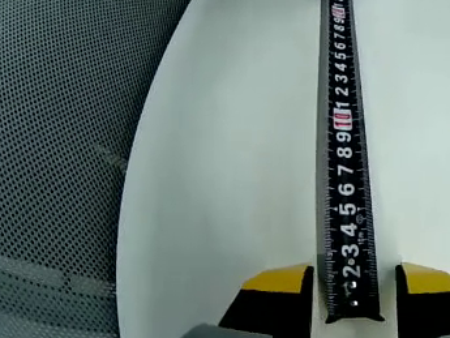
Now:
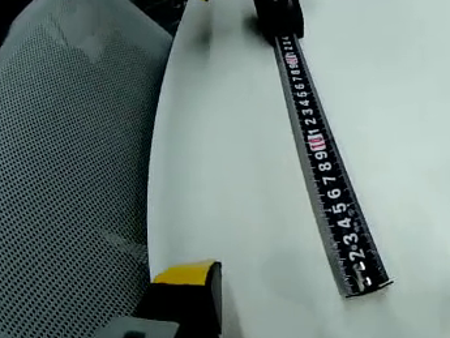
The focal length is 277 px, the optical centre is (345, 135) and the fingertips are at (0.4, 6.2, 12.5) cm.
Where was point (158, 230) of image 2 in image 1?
[143, 155]
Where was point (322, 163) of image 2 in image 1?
[342, 148]
